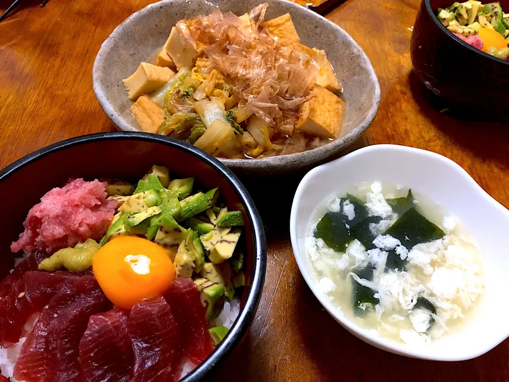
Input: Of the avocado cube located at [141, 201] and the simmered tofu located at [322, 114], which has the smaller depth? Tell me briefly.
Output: The avocado cube.
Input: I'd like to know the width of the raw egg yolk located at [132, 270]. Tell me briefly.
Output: Around 3.4 cm across.
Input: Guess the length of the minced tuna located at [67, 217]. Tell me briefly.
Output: Around 5.0 cm, longest side.
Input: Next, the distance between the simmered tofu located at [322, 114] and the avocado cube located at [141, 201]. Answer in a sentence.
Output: My estimate is 14.0 cm.
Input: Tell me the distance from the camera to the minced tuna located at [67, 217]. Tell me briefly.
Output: Depth: 21.5 cm.
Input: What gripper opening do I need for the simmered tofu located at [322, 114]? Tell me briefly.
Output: Around 3.0 cm, I'd say.
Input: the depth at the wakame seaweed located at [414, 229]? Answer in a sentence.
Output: I'd estimate 26.4 cm.
